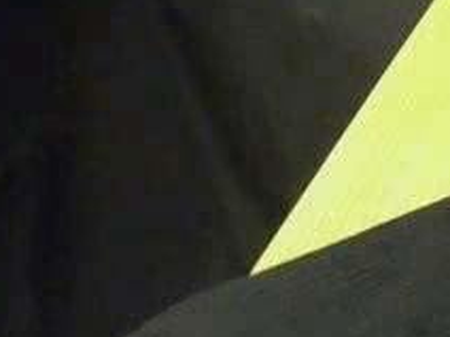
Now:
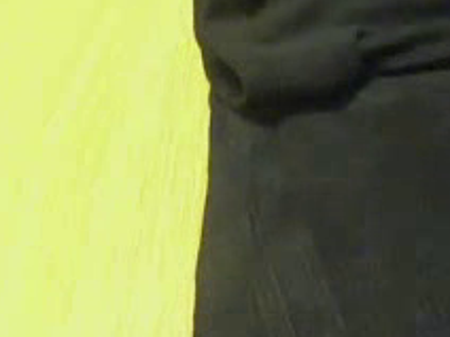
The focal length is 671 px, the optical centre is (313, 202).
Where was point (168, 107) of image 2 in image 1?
out of view
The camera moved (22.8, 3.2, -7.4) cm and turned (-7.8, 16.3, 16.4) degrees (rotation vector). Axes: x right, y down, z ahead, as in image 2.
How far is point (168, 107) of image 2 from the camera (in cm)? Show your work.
Same point in image 1: out of view, so can't triangulate
Depth ≈ 27.2 cm
